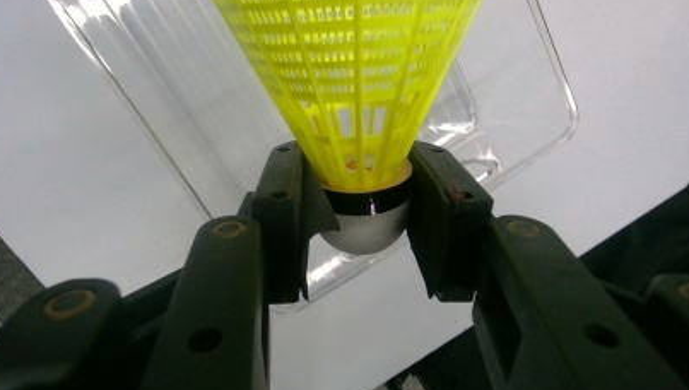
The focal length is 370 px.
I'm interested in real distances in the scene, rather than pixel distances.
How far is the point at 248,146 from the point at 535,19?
0.633 feet

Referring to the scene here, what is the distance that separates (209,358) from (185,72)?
0.604 feet

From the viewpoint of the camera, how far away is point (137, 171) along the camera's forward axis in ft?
0.660

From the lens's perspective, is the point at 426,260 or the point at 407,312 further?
the point at 407,312

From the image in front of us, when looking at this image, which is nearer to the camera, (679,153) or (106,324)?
(106,324)

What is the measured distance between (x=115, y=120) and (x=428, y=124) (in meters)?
0.177

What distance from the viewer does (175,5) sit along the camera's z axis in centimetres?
18.9

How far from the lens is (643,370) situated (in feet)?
0.157

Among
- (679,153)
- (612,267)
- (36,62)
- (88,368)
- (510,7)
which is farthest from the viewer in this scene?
(612,267)

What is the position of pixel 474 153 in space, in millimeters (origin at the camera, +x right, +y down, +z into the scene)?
(84, -27, 241)

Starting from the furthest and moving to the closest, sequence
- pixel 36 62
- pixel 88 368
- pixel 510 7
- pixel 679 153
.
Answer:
pixel 679 153, pixel 510 7, pixel 36 62, pixel 88 368

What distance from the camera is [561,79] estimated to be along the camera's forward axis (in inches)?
9.58

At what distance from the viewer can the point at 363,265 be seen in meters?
0.241

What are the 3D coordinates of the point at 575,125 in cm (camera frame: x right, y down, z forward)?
(15.6, -4.7, 25.3)

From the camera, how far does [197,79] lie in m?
0.198

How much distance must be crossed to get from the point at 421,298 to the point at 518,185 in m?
0.101

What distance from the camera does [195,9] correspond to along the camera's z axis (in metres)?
0.191

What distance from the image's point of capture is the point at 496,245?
7.6cm

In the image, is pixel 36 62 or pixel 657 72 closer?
pixel 36 62

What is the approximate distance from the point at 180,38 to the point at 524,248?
19.4 cm

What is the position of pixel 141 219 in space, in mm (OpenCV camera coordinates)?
(-115, 14, 206)

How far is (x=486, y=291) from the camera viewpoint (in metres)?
0.082

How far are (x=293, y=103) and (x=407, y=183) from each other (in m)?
0.038
